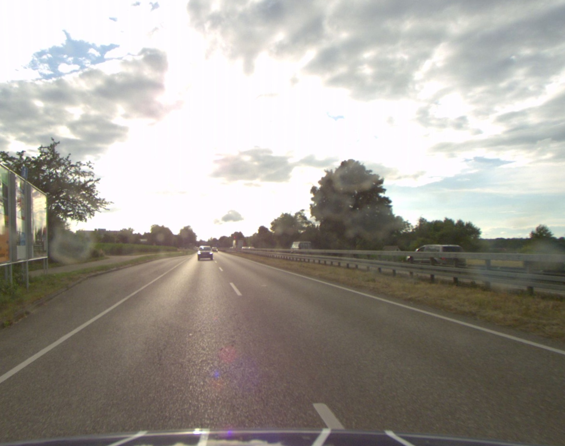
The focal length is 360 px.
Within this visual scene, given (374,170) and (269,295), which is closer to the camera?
(269,295)

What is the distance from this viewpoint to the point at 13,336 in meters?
5.82

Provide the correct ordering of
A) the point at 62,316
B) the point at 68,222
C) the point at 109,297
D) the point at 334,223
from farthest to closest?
1. the point at 334,223
2. the point at 68,222
3. the point at 109,297
4. the point at 62,316

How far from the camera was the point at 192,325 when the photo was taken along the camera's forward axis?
7.25 m

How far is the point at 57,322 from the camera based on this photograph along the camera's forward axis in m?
7.14

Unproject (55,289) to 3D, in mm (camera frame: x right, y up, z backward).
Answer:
(-8416, -2414, -11654)

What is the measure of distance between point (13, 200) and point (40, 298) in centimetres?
318

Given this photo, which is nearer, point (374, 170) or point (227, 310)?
point (227, 310)

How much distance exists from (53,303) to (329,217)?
140ft

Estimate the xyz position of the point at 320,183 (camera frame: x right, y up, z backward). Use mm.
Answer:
(4650, 5449, -52915)

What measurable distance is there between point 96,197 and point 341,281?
2495 cm

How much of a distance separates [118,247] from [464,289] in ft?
159

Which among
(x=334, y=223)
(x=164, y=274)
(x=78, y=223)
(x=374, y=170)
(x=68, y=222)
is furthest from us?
(x=374, y=170)

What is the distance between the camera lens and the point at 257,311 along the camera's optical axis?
29.3 feet

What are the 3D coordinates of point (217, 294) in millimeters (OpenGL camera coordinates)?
(-2311, -2490, -12122)

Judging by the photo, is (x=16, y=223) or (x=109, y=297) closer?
(x=16, y=223)

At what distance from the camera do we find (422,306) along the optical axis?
947cm

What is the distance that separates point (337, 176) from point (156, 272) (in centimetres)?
3685

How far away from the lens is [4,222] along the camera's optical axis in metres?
9.33

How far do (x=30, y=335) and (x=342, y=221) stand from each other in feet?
149

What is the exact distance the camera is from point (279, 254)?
131 feet

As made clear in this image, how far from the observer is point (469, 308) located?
9.14m

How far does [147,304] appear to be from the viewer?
9.78 meters
